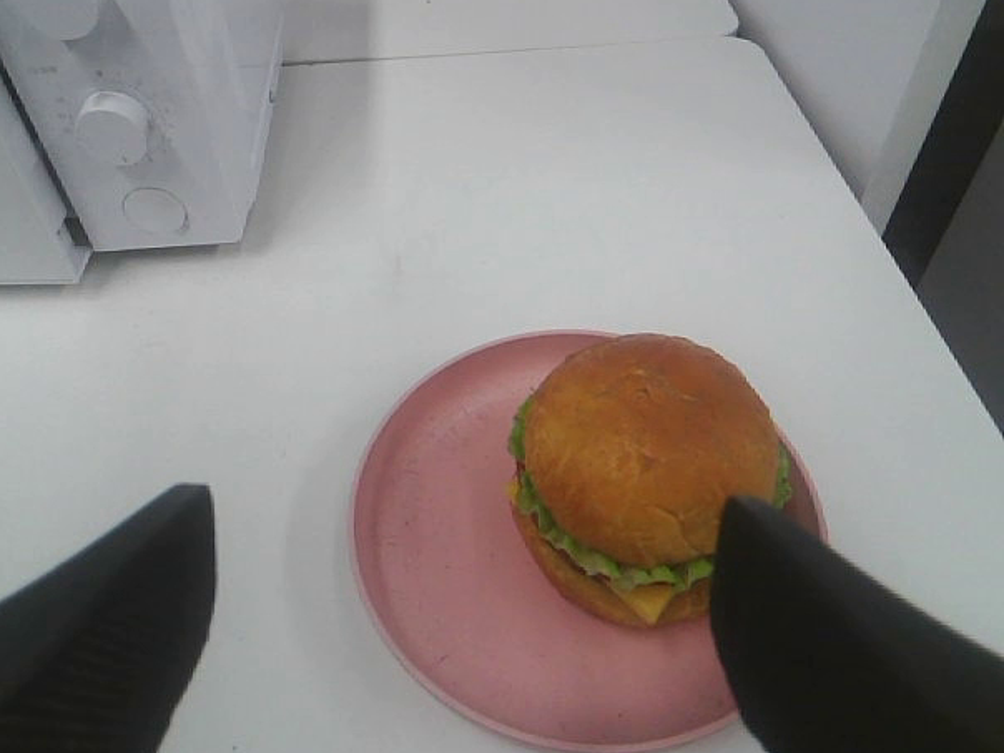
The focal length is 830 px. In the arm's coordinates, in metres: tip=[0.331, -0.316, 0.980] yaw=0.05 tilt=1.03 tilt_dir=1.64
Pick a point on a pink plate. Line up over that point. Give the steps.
Pink plate: at (459, 599)
Where the gripper would land: below the picture
Offset right in the picture ≈ -0.009 m
Offset up in the picture ≈ 0.087 m
Picture right, in the arm's axes = (cos(yaw), sin(yaw)) = (cos(0.05), sin(0.05)) = (0.999, 0.050)
Picture up, in the arm's axes = (-sin(yaw), cos(yaw)) = (-0.050, 0.999)
Move = offset right × picture right + offset up × picture up = -0.009 × (0.999, 0.050) + 0.087 × (-0.050, 0.999) = (-0.013, 0.086) m
Target = tip + move = (0.331, -0.316) + (-0.013, 0.086) = (0.318, -0.230) m
Length of the move = √((-0.013)² + 0.086²) = 0.087 m
Lined up before moving (within 0.02 m)? 0.087 ≥ 0.02, so no
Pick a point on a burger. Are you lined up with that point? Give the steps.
Burger: at (632, 444)
Where the gripper would land: below the picture
Offset right in the picture ≈ 0.059 m
Offset up in the picture ≈ 0.110 m
Picture right, in the arm's axes = (cos(yaw), sin(yaw)) = (cos(0.05), sin(0.05)) = (0.999, 0.050)
Picture up, in the arm's axes = (-sin(yaw), cos(yaw)) = (-0.050, 0.999)
Move = offset right × picture right + offset up × picture up = 0.059 × (0.999, 0.050) + 0.110 × (-0.050, 0.999) = (0.053, 0.113) m
Target = tip + move = (0.331, -0.316) + (0.053, 0.113) = (0.384, -0.203) m
Length of the move = √(0.053² + 0.113²) = 0.125 m
Lined up (within 0.02 m)? 0.125 ≥ 0.02, so no
